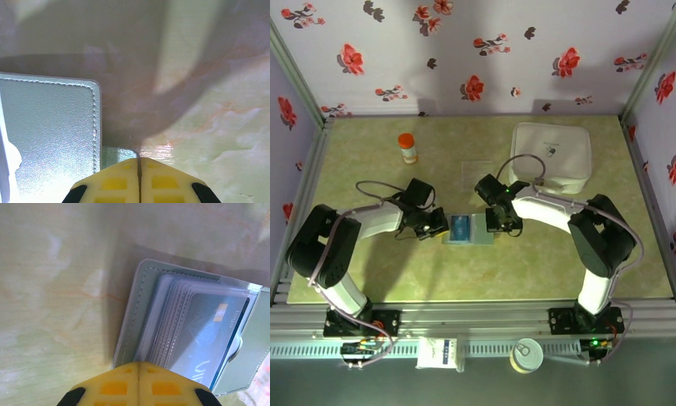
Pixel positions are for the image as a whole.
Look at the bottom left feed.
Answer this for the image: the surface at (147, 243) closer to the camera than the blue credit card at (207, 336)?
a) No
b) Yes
b)
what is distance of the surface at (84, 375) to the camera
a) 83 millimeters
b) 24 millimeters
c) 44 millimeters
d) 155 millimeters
a)
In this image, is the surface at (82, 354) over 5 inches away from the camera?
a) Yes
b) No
b)
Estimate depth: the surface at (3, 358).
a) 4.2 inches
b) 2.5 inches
b)
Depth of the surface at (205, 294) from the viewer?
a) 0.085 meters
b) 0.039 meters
a)
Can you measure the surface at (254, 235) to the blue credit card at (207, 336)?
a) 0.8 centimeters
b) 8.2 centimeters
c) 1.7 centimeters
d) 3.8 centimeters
b)
